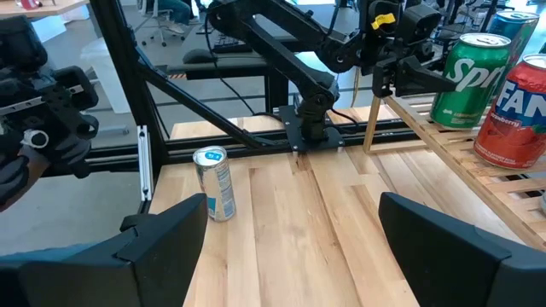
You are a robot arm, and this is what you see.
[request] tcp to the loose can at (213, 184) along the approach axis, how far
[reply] ~30 cm.
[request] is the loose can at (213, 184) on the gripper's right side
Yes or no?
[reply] No.
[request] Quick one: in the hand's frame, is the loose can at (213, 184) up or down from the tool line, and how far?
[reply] Down 14 cm.
